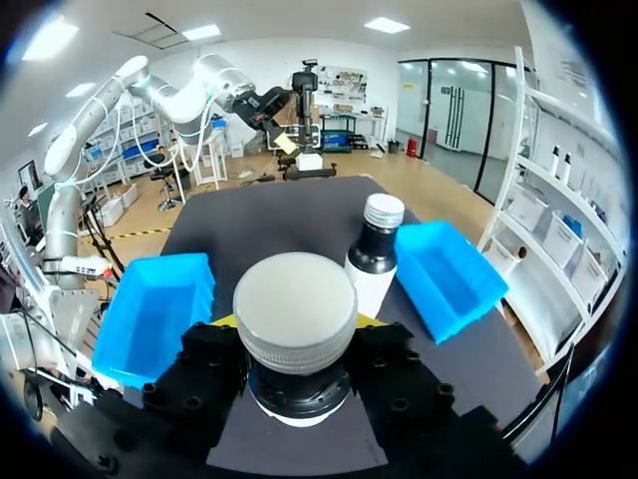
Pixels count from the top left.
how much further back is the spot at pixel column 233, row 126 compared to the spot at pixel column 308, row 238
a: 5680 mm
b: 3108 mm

b

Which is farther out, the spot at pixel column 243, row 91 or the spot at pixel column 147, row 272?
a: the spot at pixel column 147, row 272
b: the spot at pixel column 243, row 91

b

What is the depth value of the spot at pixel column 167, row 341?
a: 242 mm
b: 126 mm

a

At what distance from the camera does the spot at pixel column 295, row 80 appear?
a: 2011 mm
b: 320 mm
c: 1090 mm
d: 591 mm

a

